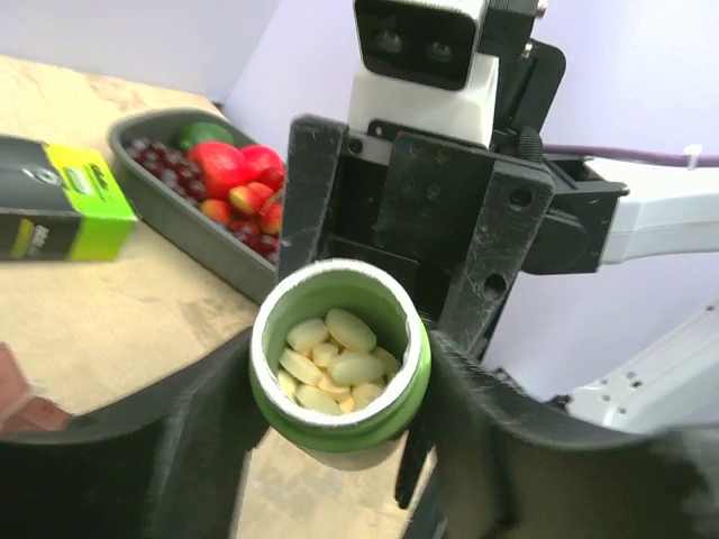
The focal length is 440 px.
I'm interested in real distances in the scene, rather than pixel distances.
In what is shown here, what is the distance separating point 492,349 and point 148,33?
74.3 cm

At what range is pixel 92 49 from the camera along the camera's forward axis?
1.975 feet

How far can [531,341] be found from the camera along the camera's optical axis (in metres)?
0.732

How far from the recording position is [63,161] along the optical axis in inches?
15.07

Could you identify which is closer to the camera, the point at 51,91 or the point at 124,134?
the point at 124,134

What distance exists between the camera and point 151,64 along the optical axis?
686 millimetres

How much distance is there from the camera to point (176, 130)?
22.43 inches

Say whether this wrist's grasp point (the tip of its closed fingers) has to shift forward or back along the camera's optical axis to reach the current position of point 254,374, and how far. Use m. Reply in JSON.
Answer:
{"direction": "back", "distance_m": 0.040}

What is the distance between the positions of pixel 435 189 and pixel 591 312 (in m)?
0.614

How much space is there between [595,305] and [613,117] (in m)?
0.279

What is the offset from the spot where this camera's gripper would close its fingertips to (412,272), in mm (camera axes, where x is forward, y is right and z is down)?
(41, 28, -25)

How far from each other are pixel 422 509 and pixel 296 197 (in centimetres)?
37.7

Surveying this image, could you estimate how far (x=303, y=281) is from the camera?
12.0 cm

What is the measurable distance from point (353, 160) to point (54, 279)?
0.311 metres

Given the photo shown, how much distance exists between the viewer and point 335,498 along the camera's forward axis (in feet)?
1.229

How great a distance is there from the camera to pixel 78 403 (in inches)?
11.81

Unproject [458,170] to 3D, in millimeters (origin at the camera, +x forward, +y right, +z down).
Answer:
(167, 35, -39)

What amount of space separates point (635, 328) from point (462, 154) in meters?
0.637

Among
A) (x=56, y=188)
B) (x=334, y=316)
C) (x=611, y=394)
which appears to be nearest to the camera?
(x=334, y=316)

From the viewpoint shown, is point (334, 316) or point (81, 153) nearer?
point (334, 316)

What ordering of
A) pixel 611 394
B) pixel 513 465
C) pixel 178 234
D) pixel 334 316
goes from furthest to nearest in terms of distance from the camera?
pixel 178 234 → pixel 611 394 → pixel 334 316 → pixel 513 465

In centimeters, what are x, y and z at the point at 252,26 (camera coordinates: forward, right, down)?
(77.8, -20.5, -44.3)

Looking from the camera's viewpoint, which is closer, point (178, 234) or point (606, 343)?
point (178, 234)

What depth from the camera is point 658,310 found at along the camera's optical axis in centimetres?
64.4

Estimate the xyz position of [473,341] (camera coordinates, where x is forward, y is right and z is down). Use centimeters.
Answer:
(15.6, 3.8, 2.5)

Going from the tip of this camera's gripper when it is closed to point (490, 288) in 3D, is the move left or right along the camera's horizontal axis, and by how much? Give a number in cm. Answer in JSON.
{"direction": "right", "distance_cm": 5.3}

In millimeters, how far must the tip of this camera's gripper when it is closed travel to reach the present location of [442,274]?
64
